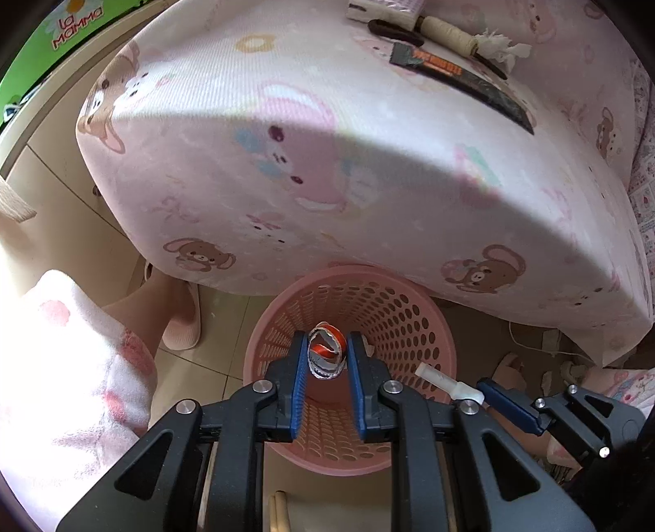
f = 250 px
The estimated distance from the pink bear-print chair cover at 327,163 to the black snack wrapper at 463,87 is 10.1 centimetres.
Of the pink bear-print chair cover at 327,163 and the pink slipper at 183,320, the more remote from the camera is the pink slipper.
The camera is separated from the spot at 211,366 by 42.3 centimetres.
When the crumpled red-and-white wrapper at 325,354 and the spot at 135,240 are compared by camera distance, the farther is the spot at 135,240.
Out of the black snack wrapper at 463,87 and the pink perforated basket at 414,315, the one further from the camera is the pink perforated basket.
